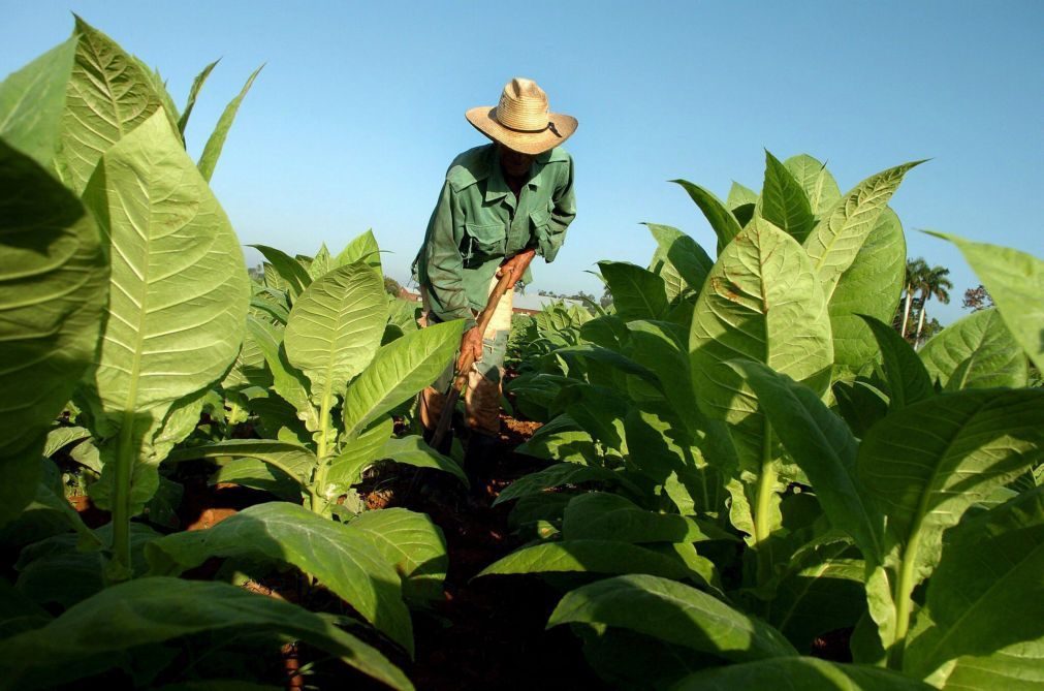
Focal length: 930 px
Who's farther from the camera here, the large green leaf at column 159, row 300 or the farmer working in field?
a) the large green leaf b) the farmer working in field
b
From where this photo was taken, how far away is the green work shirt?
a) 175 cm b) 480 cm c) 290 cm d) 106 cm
c
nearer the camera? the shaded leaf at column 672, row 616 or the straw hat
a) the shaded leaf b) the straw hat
a
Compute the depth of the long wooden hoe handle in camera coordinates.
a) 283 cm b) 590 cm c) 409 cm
a
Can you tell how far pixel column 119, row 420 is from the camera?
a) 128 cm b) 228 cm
a
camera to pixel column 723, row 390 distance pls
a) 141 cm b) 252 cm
a
